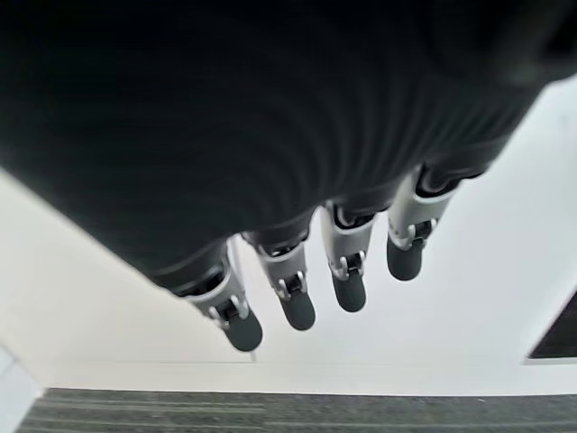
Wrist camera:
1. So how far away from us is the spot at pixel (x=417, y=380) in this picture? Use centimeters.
60 cm.
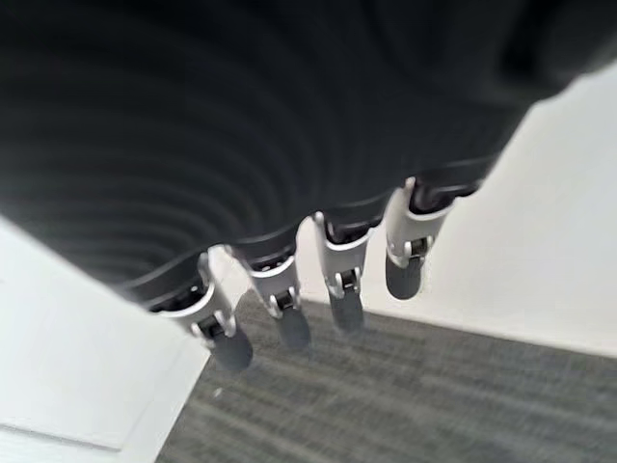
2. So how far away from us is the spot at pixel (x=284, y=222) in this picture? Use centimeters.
6 cm.
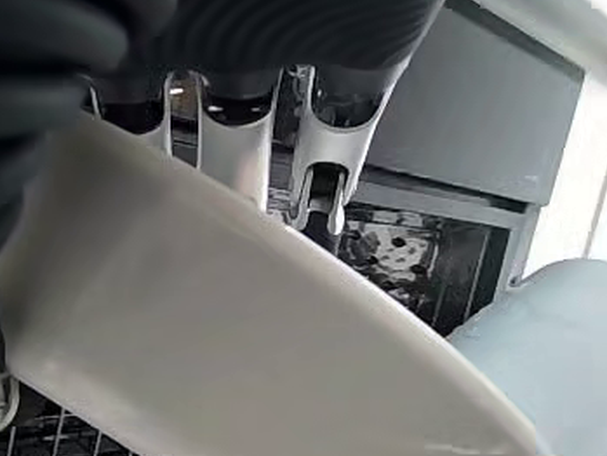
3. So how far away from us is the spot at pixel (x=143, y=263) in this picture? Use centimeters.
9 cm.
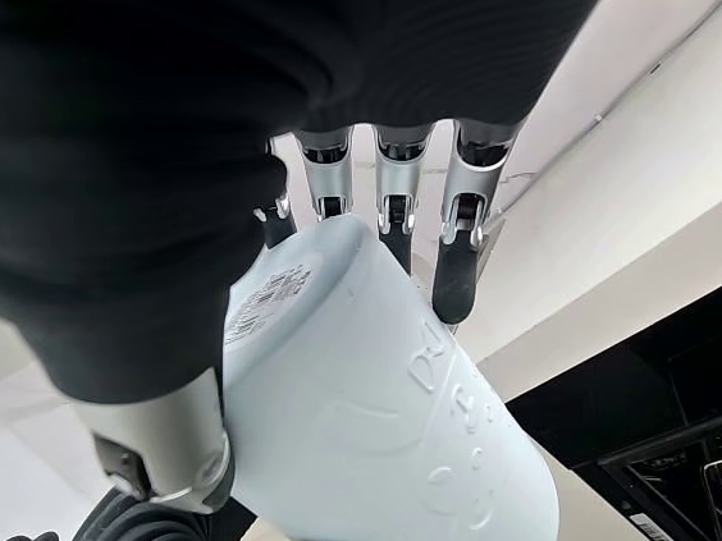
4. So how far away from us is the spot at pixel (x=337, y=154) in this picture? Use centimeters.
14 cm.
